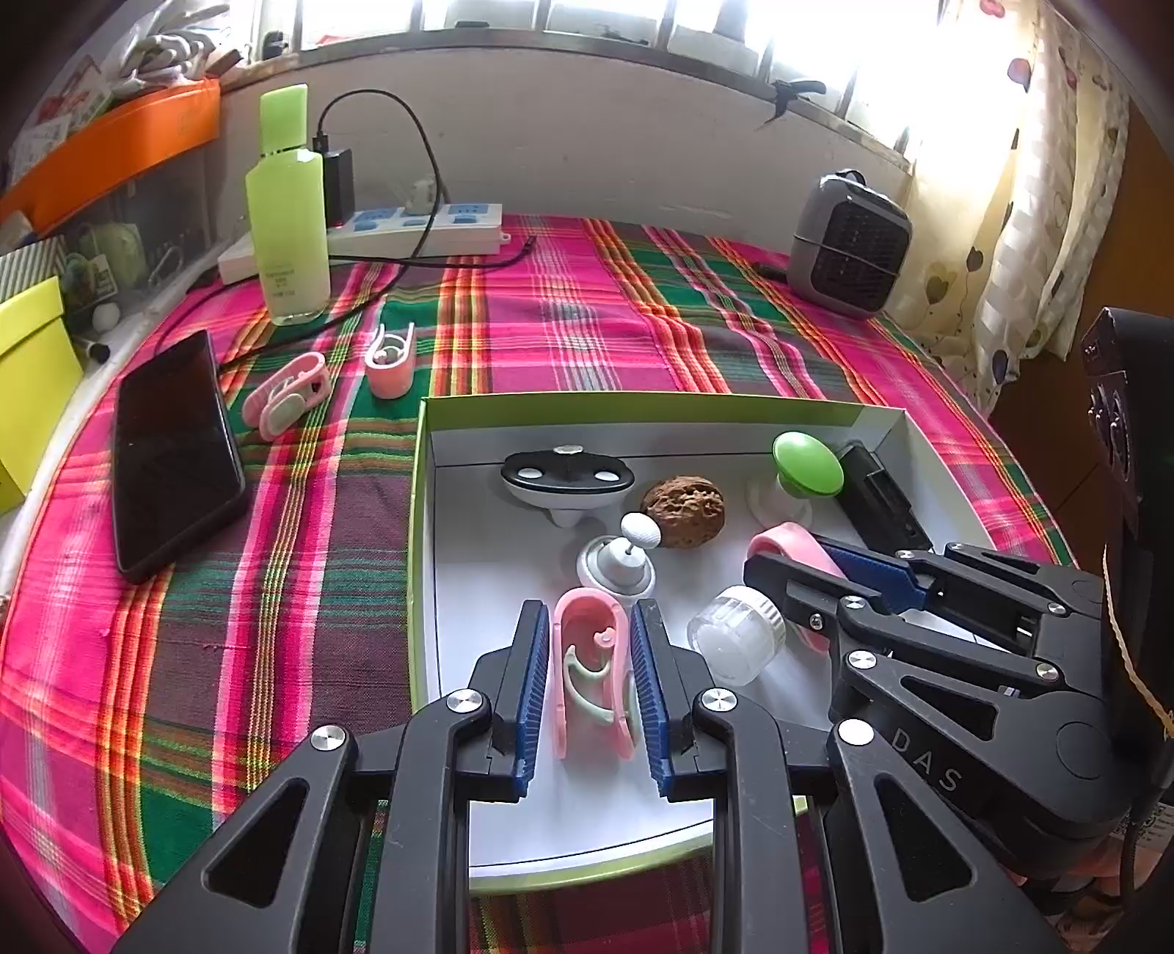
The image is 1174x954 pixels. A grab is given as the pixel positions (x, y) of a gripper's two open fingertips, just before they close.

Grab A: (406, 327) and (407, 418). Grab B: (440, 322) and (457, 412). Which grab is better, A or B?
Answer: A

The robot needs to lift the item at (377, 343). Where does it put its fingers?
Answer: [[350, 373], [436, 364]]

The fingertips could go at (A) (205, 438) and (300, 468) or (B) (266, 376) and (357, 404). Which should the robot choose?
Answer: B

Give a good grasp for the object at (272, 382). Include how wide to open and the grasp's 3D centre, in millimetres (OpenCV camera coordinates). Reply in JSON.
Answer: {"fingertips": [[255, 382], [323, 443]], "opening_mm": 73, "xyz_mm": [-141, -42, 173]}

